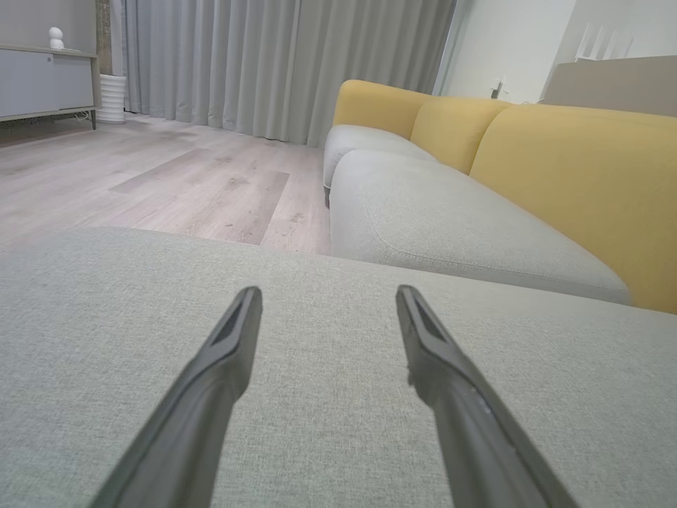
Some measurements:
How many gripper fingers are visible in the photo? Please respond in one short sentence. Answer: Two gripper fingers are visible.
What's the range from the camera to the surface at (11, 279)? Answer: 29 cm
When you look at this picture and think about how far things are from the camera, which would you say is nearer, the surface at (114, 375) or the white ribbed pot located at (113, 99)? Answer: The surface at (114, 375)
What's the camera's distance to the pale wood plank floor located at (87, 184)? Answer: 150 cm
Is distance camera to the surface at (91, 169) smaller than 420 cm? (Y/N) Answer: Y
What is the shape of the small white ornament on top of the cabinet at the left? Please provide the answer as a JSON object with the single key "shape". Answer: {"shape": "two rounded forms stacked one above the other"}
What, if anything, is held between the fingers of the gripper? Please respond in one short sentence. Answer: The gripper is not holding anything between its fingers.
